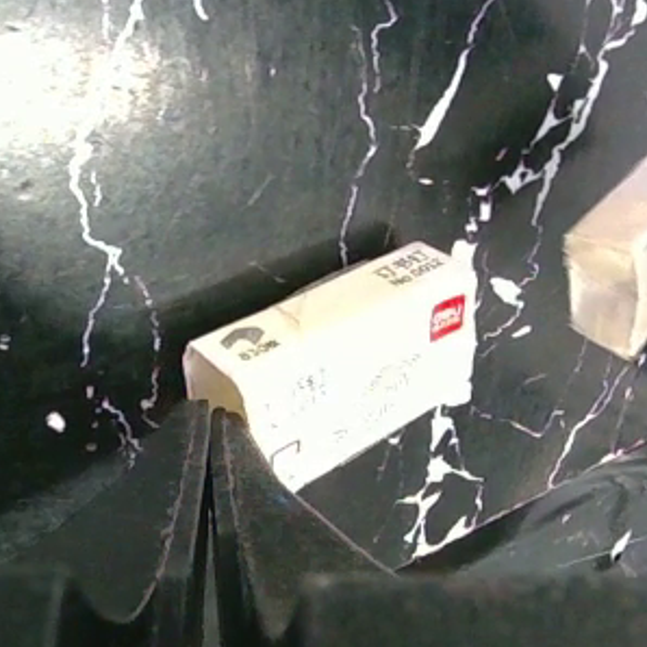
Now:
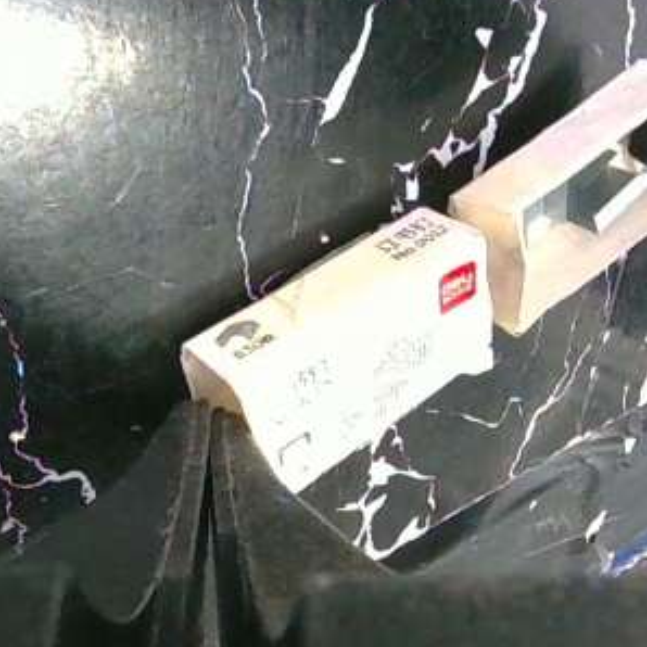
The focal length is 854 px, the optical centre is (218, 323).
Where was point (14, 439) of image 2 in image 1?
[143, 406]
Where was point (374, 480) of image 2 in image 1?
[431, 477]
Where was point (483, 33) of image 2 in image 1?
[553, 78]
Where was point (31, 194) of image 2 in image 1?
[184, 193]
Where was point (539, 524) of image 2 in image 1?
[570, 537]
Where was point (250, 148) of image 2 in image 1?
[358, 166]
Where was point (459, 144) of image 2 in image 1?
[527, 173]
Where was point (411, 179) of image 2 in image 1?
[485, 201]
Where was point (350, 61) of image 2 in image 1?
[444, 96]
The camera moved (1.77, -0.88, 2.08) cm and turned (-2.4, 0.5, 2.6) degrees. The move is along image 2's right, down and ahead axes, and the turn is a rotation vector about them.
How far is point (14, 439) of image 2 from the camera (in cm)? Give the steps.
Match in image 1: (143, 406)
Lens distortion: small
Without the rotation = (143, 406) rotated by (2.4, -0.5, -2.6) degrees = (139, 374)
Disparity in x = 139 − 14 = 125 px
Pixels from centre = 139 − 218 = -79 px
Depth = (focal length × move right − pixels from centre × move ahead) / disparity = (854 × 1.77 − (-79) × 2.08) / 125 = (1511.58 − (-164.32)) / 125 = 1675.9 / 125 = 13.4 cm
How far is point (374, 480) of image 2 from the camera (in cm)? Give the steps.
Match in image 1: (431, 477)
Lens distortion: small
Without the rotation = (431, 477) rotated by (2.4, -0.5, -2.6) degrees = (428, 431)
Disparity in x = 428 − 374 = 54 px
Pixels from centre = 428 − 218 = 210 px
Depth = (focal length × move right − pixels from centre × move ahead) / disparity = (854 × 1.77 − 210 × 2.08) / 54 = (1511.58 − 436.8) / 54 = 1074.78 / 54 = 19.9 cm
